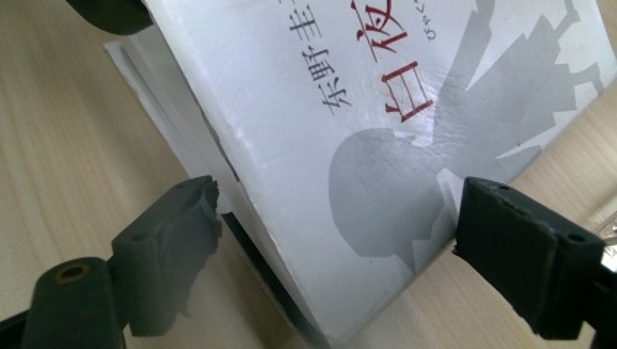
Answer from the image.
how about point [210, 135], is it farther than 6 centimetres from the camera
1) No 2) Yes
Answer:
2) Yes
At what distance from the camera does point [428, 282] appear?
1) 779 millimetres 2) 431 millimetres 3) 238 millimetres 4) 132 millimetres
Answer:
4) 132 millimetres
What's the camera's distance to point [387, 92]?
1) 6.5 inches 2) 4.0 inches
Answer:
2) 4.0 inches
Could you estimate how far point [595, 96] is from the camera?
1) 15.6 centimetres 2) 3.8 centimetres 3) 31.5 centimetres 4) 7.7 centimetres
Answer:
1) 15.6 centimetres
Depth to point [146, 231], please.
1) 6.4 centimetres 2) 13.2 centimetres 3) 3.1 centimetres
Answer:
1) 6.4 centimetres
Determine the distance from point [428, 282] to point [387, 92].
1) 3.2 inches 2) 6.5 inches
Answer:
1) 3.2 inches
